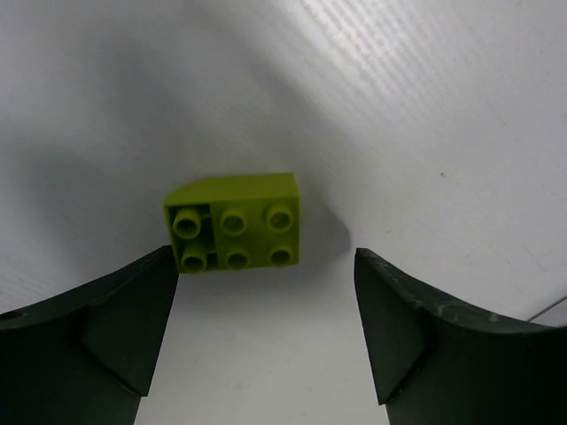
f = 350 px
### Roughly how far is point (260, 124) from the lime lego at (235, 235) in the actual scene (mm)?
Looks like 41 mm.

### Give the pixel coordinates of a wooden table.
I don't see the wooden table anywhere in the frame.

